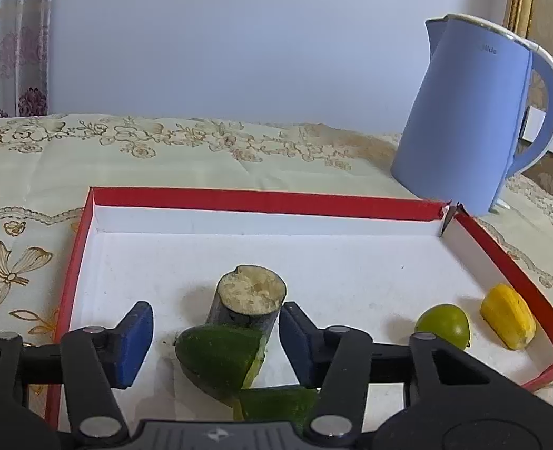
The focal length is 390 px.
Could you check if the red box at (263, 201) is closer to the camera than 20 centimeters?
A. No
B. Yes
A
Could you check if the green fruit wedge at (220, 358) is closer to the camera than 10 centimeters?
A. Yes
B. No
B
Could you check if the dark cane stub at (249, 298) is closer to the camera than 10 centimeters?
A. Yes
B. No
B
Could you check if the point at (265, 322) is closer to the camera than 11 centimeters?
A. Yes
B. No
B
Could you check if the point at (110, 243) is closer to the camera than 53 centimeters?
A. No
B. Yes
B
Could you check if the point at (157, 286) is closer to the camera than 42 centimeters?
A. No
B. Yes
B
